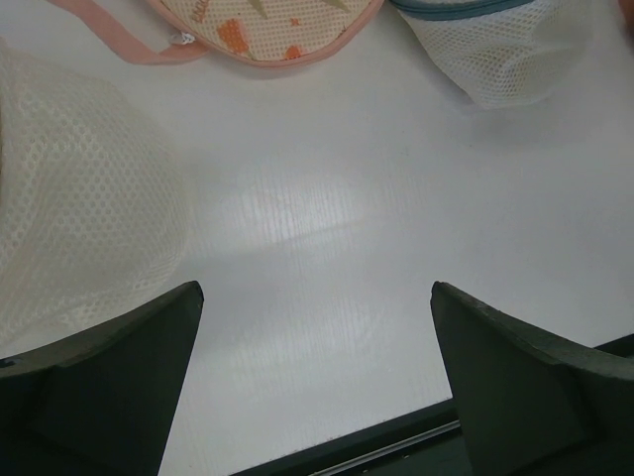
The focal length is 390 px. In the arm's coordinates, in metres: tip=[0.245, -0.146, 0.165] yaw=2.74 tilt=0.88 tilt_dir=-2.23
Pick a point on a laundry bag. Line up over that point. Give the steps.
Laundry bag: pixel (95, 208)
Going straight down, the gripper lands at: (258, 258)
Error right in the picture: about -0.096 m
Error up in the picture: about 0.034 m
Picture right, in the arm's axes = (cos(yaw), sin(yaw)) = (cos(2.74), sin(2.74)) = (-0.920, 0.391)
Picture up, in the arm's axes = (-sin(yaw), cos(yaw)) = (-0.391, -0.920)
Move = error right * picture right + error up * picture up = -0.096 * (-0.920, 0.391) + 0.034 * (-0.391, -0.920) = (0.075, -0.069) m
Target = tip + move = (0.245, -0.146) + (0.075, -0.069) = (0.320, -0.215) m
Length of the move = sqrt(0.075^2 + (-0.069)^2) = 0.102 m
Lined up already (within 0.02 m)? 0.102 >= 0.02, so no
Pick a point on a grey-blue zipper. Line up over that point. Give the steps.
Grey-blue zipper: pixel (430, 15)
Going straight down, the gripper lands at: (258, 258)
Error right in the picture: about 0.116 m
Error up in the picture: about 0.173 m
Picture right, in the arm's axes = (cos(yaw), sin(yaw)) = (cos(2.74), sin(2.74)) = (-0.920, 0.391)
Picture up, in the arm's axes = (-sin(yaw), cos(yaw)) = (-0.391, -0.920)
Move = error right * picture right + error up * picture up = 0.116 * (-0.920, 0.391) + 0.173 * (-0.391, -0.920) = (-0.174, -0.114) m
Target = tip + move = (0.245, -0.146) + (-0.174, -0.114) = (0.071, -0.260) m
Length of the move = sqrt((-0.174)^2 + (-0.114)^2) = 0.208 m
Lined up already (within 0.02 m)? 0.208 >= 0.02, so no
